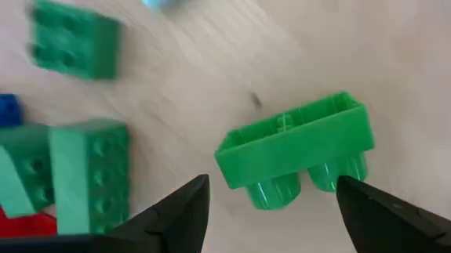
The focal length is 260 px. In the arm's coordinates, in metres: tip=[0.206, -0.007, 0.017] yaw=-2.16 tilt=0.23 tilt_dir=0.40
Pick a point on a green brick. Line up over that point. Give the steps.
Green brick: at (297, 160)
Where the gripper would land: (277, 182)
Offset right in the image ≈ 0.008 m
Offset up in the image ≈ 0.011 m
Image right, in the arm's axes = (cos(yaw), sin(yaw)) = (cos(-2.16), sin(-2.16)) = (-0.556, -0.831)
Image up, in the arm's axes = (-sin(yaw), cos(yaw)) = (0.831, -0.556)
Move = offset right × image right + offset up × image up = 0.008 × (-0.556, -0.831) + 0.011 × (0.831, -0.556) = (0.005, -0.013) m
New position = tip + move = (0.206, -0.007) + (0.005, -0.013) = (0.211, -0.020) m
Distance to move = √(0.005² + (-0.013)²) = 0.014 m
Lined up before the move (within 0.02 m)? 0.014 < 0.02, so yes
